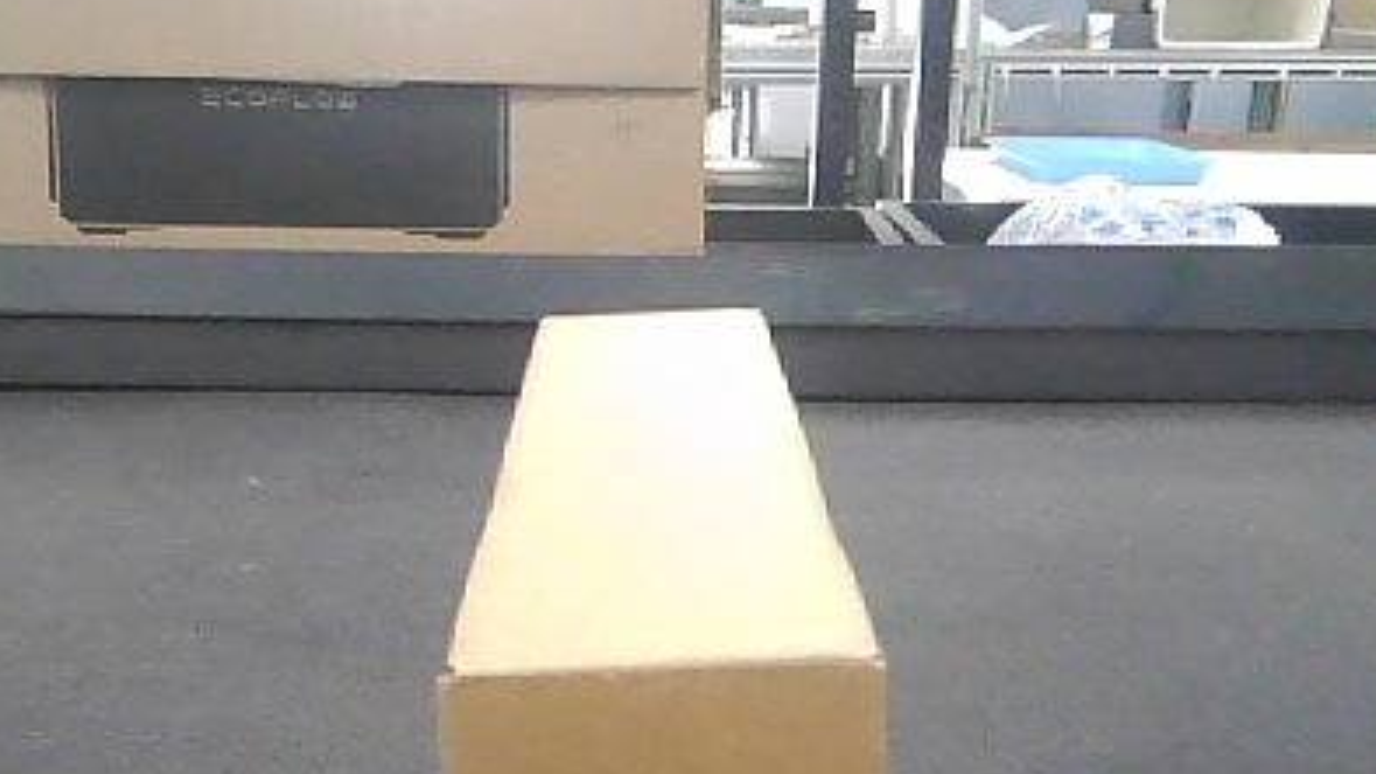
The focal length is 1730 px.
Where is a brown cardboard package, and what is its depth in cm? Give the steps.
Location: (663, 688)
Edge pixels: (442, 699), (883, 695)
Apparent size = √((883 − 442)² + (699 − 695)²) = 441 px
Real size ≈ 5.1 cm
Depth = focal length × real size / apparent size = 1730 × 5.1 / 441 = 20.0 cm
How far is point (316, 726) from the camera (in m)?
0.56
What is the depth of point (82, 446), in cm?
87.8
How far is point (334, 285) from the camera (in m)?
0.95
